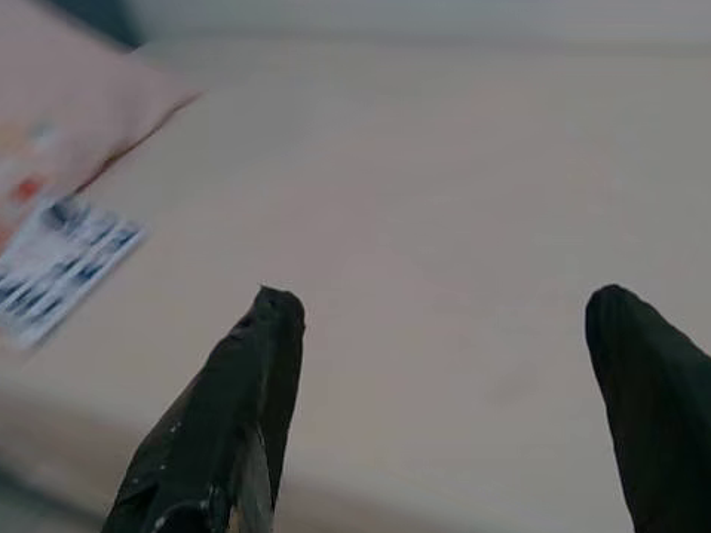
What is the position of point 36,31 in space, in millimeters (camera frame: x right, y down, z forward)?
(-504, -371, 964)

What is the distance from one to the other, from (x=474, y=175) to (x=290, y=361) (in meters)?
0.722

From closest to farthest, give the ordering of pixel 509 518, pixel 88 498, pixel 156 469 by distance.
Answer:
pixel 156 469, pixel 509 518, pixel 88 498

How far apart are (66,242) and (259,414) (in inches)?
32.03

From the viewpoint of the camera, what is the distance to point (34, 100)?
2.986 ft

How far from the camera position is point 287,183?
841mm

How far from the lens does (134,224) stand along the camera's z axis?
839mm

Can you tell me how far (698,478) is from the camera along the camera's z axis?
6.7 centimetres

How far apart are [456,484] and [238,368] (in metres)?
0.460

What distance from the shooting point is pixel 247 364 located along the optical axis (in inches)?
3.11

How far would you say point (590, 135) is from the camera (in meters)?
0.802

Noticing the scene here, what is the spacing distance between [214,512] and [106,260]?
796 mm

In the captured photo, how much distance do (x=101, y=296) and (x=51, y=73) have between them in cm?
41.1

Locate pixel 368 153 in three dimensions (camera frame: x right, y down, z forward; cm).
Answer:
(1.9, -16.0, 85.7)

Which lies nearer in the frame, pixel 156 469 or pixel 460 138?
pixel 156 469

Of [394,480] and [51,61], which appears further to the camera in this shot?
[51,61]

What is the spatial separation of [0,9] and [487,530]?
1.020 m

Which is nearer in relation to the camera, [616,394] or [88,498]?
[616,394]

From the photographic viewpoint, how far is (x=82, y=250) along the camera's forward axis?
2.628ft

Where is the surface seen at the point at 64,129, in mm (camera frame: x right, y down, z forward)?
(-436, -205, 918)

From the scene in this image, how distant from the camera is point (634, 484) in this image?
0.083 meters

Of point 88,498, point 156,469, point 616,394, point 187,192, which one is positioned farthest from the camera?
point 187,192

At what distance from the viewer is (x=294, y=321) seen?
10.1cm
